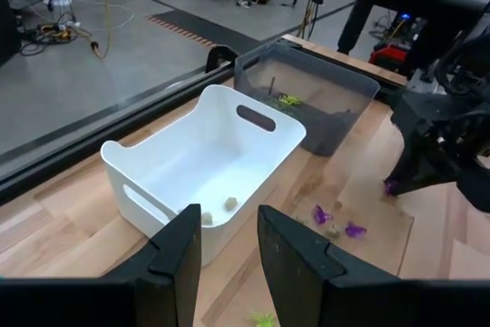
Query: Could you work out how far sideways the hand has to go to line up with the white bin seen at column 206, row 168 in meters?
Result: left 0.008 m
Query: What's the remaining forward stroke to the white bin in meters?
Result: 0.256 m
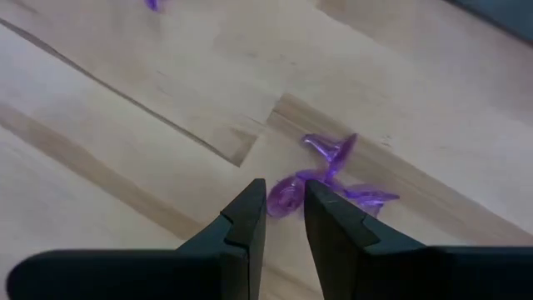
Query: What's the remaining forward stroke to the purple trinket seen at column 287, row 197 in meters?
Result: 0.018 m
